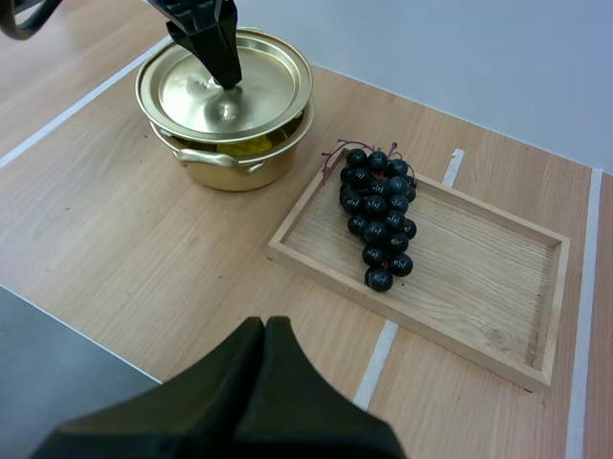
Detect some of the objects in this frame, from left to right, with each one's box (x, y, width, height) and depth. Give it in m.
gold metal pot: [151, 98, 164, 93]; 0.354 m
yellow object: [216, 136, 56, 21]; 0.341 m
wooden tray: [269, 154, 301, 236]; 0.353 m
black grape bunch: [339, 143, 78, 150]; 0.350 m

